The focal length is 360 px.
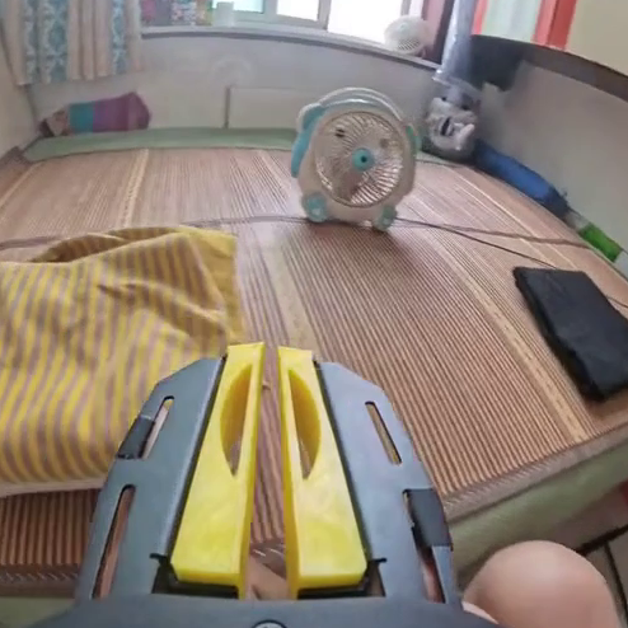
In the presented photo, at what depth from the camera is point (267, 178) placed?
1.003 metres

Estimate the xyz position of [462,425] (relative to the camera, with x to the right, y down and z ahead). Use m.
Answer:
(0.197, 0.139, 0.434)

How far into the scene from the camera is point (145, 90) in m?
1.289

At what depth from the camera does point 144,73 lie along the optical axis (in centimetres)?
124.1

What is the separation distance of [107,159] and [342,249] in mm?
908

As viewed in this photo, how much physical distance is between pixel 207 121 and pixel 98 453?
1.606 metres

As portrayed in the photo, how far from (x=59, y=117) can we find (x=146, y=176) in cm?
82.4

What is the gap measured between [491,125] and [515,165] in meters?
0.407

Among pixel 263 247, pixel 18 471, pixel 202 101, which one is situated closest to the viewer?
pixel 18 471

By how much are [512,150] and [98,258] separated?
6.485ft

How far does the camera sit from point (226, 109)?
1.459 meters

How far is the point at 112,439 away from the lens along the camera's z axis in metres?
0.226

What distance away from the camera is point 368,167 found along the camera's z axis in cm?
75.0

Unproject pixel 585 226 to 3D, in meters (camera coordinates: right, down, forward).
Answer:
(1.198, -0.421, 1.331)

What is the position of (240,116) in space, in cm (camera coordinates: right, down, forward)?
(-30.8, -90.8, 149.7)

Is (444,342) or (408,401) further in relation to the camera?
(444,342)

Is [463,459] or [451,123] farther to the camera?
[451,123]

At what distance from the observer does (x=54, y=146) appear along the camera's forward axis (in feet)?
3.721

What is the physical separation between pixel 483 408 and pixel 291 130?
153.0 centimetres

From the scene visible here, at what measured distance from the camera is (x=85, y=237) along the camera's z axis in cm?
38.2

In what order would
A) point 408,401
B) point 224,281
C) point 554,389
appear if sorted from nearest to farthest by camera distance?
point 224,281
point 408,401
point 554,389

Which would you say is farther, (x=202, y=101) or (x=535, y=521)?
(x=202, y=101)

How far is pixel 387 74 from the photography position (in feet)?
5.126
